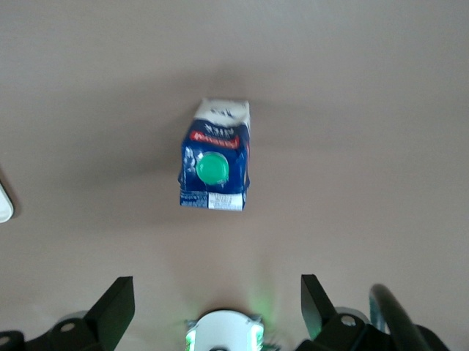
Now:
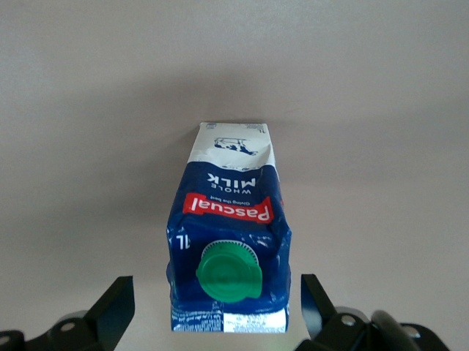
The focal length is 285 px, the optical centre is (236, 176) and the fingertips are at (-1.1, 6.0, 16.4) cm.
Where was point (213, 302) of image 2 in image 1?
[203, 188]
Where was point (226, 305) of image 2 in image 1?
[210, 188]
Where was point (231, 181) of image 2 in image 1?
[218, 129]
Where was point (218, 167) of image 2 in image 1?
[211, 122]
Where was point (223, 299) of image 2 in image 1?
[209, 182]
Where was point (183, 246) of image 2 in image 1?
[189, 154]
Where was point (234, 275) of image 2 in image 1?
[215, 170]
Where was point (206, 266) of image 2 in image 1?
[201, 164]
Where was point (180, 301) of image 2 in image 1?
[186, 185]
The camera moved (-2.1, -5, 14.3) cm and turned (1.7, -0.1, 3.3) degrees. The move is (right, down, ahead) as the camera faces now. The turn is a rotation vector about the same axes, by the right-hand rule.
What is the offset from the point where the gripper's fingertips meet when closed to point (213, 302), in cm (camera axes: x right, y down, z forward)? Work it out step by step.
In image 1: (203, 188)
Lens distortion: small
Corrected for the turn = (203, 188) rotated by (-1.7, 0.1, -3.3) degrees = (204, 198)
Disparity in y = 198 − 302 = -104 px
Pixels from centre = 198 − 176 = 22 px
Depth = (focal length × move down − pixels from centre × move ahead) ÷ disparity = (285 × (-5) − 22 × 14.3) ÷ (-104) = (-1425 − 314.6) ÷ (-104) = -1739.6 ÷ (-104) = 16.7 cm
Right of the camera = (x − centre x) × depth ÷ focal length = (213 − 236) × 16.7 ÷ 285 = -1.3 cm
Down from the camera = (y − centre y) × depth ÷ focal length = (302 − 176) × 16.7 ÷ 285 = 7.4 cm
Offset = (right, down, depth) − fingertips = (-1.3, 7.4, 16.7) − (-1.1, 6.0, 16.4) = (-0.2, 1.4, 0.3) cm
Would closing now pinch that exact spot? maybe
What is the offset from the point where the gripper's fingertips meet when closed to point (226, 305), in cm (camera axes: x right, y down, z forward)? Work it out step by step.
In image 1: (210, 188)
Lens distortion: small
Corrected for the turn = (210, 188) rotated by (-1.7, 0.1, -3.3) degrees = (211, 198)
Disparity in y = 198 − 305 = -107 px
Pixels from centre = 198 − 176 = 22 px
Depth = (focal length × move down − pixels from centre × move ahead) ÷ disparity = (285 × (-5) − 22 × 14.3) ÷ (-107) = (-1425 − 314.6) ÷ (-107) = -1739.6 ÷ (-107) = 16.3 cm
Right of the camera = (x − centre x) × depth ÷ focal length = (226 − 236) × 16.3 ÷ 285 = -0.6 cm
Down from the camera = (y − centre y) × depth ÷ focal length = (305 − 176) × 16.3 ÷ 285 = 7.4 cm
Offset = (right, down, depth) − fingertips = (-0.6, 7.4, 16.3) − (-1.1, 6.0, 16.4) = (0.5, 1.4, -0.1) cm
Would closing now pinch that exact spot? maybe
